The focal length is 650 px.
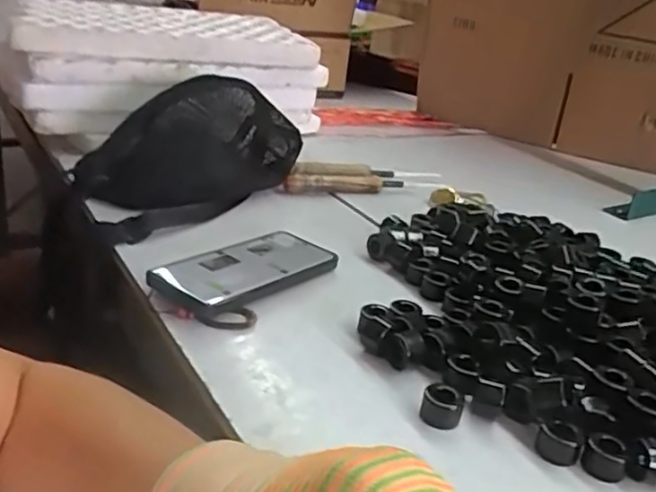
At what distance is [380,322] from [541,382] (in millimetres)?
123

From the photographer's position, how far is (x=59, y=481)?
0.298 meters

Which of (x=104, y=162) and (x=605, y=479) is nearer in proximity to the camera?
(x=605, y=479)

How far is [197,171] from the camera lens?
2.278 ft

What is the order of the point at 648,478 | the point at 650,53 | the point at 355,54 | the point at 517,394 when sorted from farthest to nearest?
1. the point at 355,54
2. the point at 650,53
3. the point at 517,394
4. the point at 648,478

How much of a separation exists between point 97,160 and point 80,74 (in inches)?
5.62

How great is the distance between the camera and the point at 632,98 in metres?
1.016

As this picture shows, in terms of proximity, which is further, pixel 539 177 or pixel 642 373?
pixel 539 177

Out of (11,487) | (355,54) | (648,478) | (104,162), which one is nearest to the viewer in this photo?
(11,487)

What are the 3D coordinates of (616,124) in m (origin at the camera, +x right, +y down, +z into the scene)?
(0.479, -0.202, 1.074)

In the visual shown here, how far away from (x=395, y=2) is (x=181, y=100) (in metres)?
1.307

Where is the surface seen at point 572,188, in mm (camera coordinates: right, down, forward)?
(362, -85, 962)

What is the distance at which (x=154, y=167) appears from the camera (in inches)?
27.50

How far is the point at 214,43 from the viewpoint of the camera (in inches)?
33.97

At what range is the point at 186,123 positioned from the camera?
70.0cm

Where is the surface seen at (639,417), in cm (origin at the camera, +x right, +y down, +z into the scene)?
(19.8, 10.9, 41.1)

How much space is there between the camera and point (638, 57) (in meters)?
0.971

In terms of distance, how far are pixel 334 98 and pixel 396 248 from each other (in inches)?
32.12

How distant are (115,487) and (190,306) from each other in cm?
23.1

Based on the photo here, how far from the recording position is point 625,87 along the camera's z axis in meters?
1.013

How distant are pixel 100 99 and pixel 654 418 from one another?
2.229ft

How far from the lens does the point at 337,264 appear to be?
24.05 inches

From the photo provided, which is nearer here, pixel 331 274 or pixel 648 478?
pixel 648 478
